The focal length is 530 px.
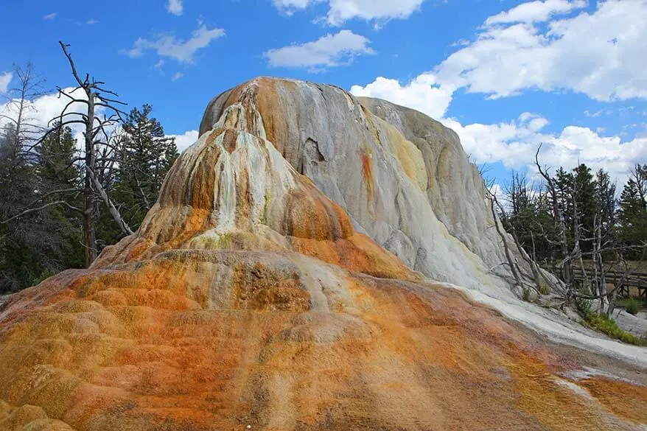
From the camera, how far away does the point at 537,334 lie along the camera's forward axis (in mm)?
7445

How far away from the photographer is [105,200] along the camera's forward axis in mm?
13523

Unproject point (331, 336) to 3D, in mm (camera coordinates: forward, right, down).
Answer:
(6016, 96, 1372)

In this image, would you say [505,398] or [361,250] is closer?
[505,398]

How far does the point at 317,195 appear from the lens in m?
10.5

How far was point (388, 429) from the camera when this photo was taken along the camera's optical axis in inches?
188

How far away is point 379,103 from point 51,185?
1452cm

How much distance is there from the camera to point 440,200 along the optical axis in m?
18.1

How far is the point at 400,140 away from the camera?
1734cm

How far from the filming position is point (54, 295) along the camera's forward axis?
707cm

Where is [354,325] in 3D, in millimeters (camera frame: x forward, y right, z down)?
(6289, 363, 1304)

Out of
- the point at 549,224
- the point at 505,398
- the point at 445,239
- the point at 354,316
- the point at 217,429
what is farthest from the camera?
the point at 549,224

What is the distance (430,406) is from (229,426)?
198 cm

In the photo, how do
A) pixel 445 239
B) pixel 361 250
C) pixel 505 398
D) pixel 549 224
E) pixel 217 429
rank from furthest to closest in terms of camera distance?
pixel 549 224 > pixel 445 239 > pixel 361 250 > pixel 505 398 > pixel 217 429

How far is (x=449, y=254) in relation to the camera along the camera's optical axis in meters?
14.9

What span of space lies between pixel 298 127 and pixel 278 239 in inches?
207

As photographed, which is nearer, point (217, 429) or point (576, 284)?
point (217, 429)

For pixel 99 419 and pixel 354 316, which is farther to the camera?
pixel 354 316

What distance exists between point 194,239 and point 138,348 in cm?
301

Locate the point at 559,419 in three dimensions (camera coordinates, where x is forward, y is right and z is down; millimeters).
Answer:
(5152, 2297, 1985)

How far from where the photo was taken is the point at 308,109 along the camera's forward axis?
1392cm

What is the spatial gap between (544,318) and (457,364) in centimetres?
391

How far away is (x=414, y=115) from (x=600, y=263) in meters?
8.46
